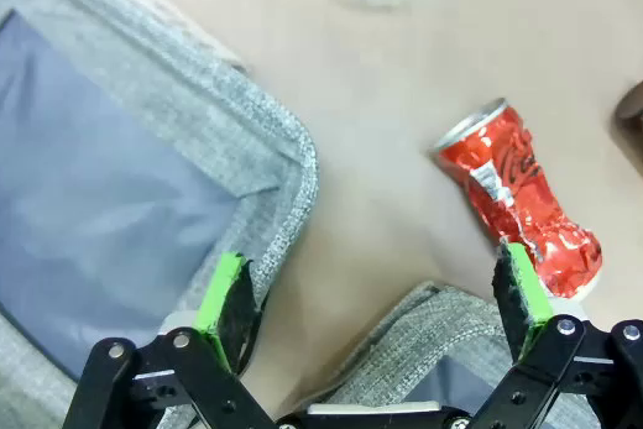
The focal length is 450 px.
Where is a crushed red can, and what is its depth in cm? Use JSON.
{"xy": [521, 198], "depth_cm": 23.5}
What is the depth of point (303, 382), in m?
0.246
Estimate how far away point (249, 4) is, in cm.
26.5
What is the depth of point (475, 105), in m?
0.280
